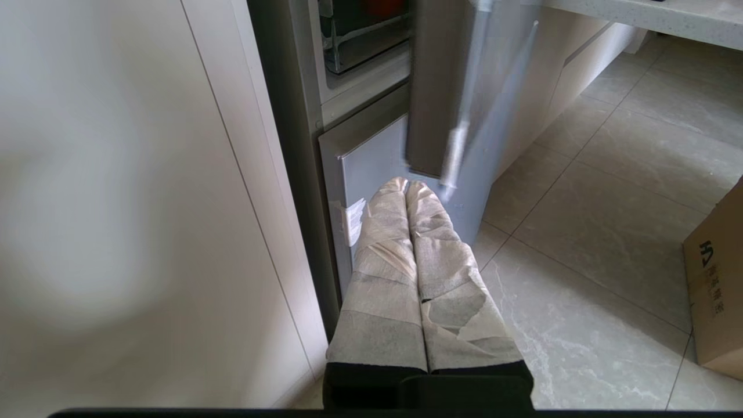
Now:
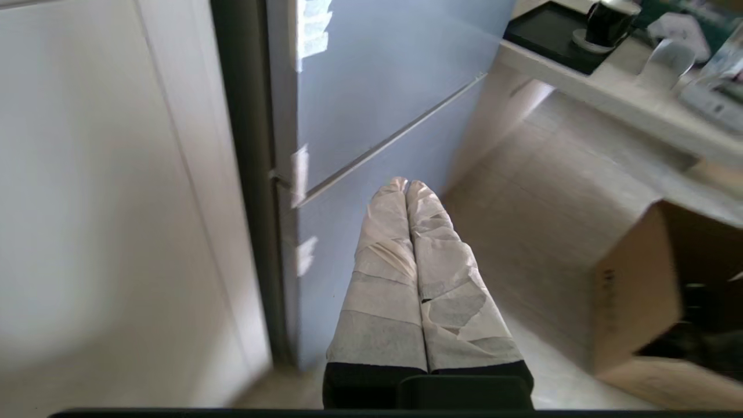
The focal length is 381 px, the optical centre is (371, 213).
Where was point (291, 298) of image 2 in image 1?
[345, 275]
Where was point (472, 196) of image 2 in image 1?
[532, 177]
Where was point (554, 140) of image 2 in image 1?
[620, 112]
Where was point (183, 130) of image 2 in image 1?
[214, 69]
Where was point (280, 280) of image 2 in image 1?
[332, 256]
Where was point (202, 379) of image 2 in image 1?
[261, 366]
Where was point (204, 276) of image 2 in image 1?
[252, 247]
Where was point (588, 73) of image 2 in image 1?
[661, 1]
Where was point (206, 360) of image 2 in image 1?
[263, 345]
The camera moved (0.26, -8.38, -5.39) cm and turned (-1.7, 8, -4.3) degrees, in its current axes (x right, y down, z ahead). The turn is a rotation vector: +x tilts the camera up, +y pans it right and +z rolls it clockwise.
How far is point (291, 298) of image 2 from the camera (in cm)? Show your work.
Match in image 1: (345, 275)
Lens distortion: small
With the camera's turn undone = (345, 275) rotated by (1.7, -8, 4.3) degrees = (287, 260)
Disparity in y = 260 − 298 = -38 px
Pixels from centre = 260 − 213 = 47 px
Depth = (focal length × move down − pixels from centre × move ahead) / disparity = (381 × (-8.38) − 47 × (-5.39)) / (-38) = (-3192.78 − (-253.33)) / (-38) = -2939.45 / (-38) = 77.4 cm
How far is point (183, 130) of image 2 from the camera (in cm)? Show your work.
Match in image 1: (214, 69)
Lens distortion: small
With the camera's turn undone = (214, 69) rotated by (1.7, -8, 4.3) degrees = (158, 31)
Disparity in y = 31 − 130 = -99 px
Pixels from centre = 31 − 213 = -182 px
Depth = (focal length × move down − pixels from centre × move ahead) / disparity = (381 × (-8.38) − (-182) × (-5.39)) / (-99) = (-3192.78 − 980.98) / (-99) = -4173.76 / (-99) = 42.2 cm
